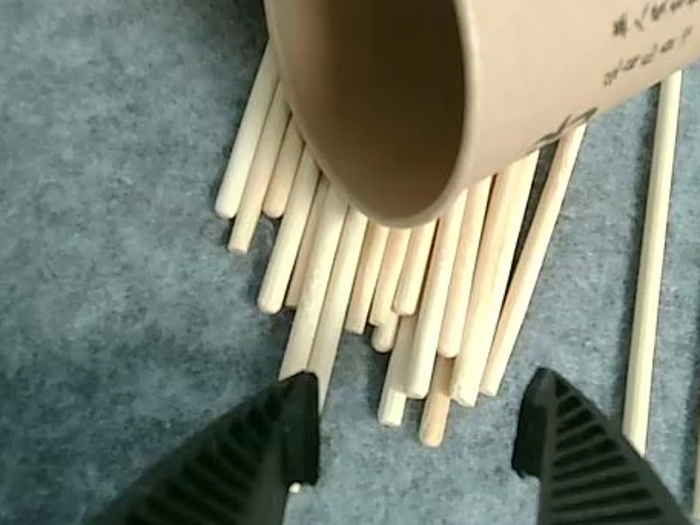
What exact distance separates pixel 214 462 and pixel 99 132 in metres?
0.102

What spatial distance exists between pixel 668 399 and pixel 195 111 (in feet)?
0.477

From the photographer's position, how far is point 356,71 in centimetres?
17.4

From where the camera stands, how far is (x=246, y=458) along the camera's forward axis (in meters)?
0.105

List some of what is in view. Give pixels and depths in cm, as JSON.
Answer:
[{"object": "cup", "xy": [515, 31], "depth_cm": 11.4}]

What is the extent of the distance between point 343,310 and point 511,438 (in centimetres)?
5.3

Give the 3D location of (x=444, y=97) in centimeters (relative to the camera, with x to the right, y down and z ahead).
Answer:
(2.4, -4.2, 17.6)

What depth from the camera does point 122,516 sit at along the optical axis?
87 millimetres

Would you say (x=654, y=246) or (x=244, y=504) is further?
(x=654, y=246)

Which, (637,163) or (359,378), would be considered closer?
(359,378)

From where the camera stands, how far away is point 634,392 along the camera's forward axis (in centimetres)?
17.7

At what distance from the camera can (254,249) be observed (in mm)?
170

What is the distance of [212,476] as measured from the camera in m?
0.099

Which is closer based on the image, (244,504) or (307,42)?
(244,504)

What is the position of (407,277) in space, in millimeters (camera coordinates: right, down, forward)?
(14, 4, 167)

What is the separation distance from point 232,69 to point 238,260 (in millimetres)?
53

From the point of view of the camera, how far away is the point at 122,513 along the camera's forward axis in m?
0.088

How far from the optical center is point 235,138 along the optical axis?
0.178 meters
